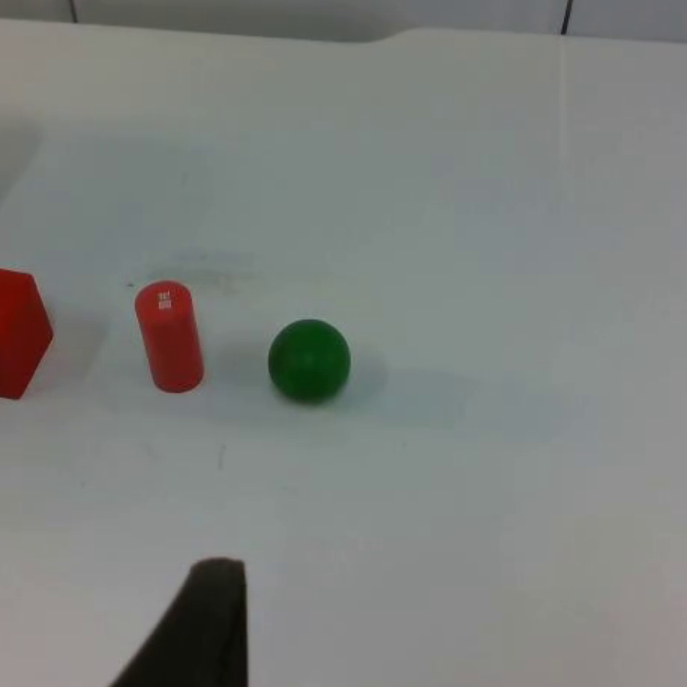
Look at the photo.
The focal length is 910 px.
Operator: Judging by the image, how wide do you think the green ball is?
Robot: 4.3 cm
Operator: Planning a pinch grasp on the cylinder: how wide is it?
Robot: 2.9 cm
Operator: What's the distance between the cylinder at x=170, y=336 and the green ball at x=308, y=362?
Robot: 7.1 cm
